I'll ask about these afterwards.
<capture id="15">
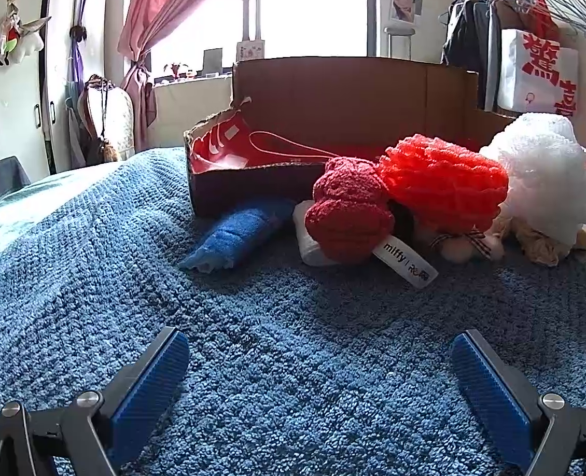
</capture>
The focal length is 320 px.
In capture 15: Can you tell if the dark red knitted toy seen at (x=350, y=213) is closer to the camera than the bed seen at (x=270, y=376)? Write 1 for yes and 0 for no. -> 0
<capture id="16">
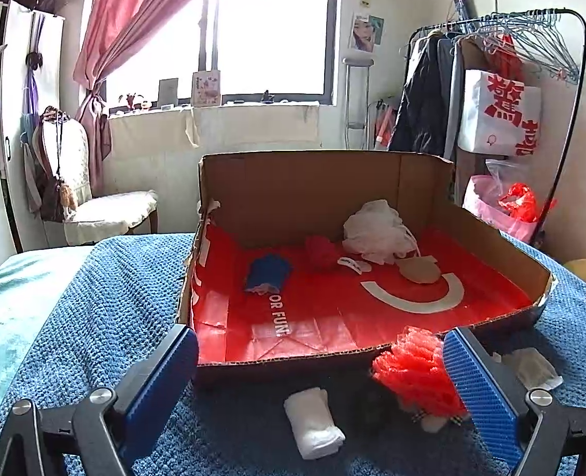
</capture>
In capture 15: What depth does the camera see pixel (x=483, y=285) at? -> Roughly 149 millimeters
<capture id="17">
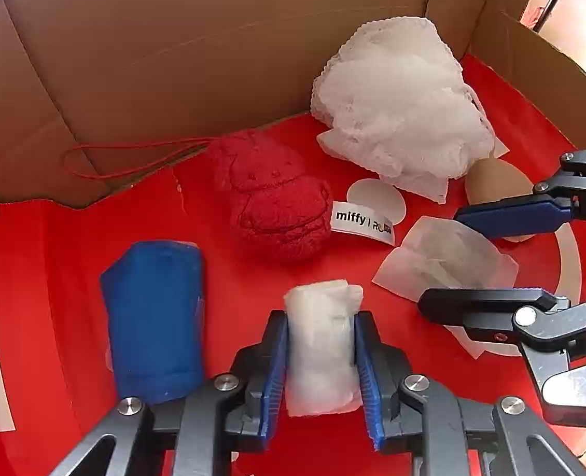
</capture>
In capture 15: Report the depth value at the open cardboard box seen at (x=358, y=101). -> Roughly 430 millimeters
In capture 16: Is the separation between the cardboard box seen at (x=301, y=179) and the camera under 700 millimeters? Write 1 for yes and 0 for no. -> 1
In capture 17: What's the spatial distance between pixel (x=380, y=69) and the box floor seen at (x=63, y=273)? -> Roughly 176 millimeters
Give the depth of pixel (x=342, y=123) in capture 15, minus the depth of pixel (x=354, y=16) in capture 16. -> -1204 millimeters
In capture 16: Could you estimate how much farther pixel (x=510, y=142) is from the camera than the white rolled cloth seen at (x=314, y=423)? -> Roughly 789 millimeters
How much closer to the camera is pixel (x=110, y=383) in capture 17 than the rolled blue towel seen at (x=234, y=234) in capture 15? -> 63 millimeters
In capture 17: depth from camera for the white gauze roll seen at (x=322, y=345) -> Roughly 105 millimeters
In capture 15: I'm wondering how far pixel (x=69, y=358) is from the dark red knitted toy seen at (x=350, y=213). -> Roughly 150 millimeters
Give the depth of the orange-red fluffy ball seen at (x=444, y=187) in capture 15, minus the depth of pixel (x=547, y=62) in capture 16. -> -608 millimeters
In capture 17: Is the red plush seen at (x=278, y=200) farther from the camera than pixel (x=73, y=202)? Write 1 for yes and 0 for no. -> 0
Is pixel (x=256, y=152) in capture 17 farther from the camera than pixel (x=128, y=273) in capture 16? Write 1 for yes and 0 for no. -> 0
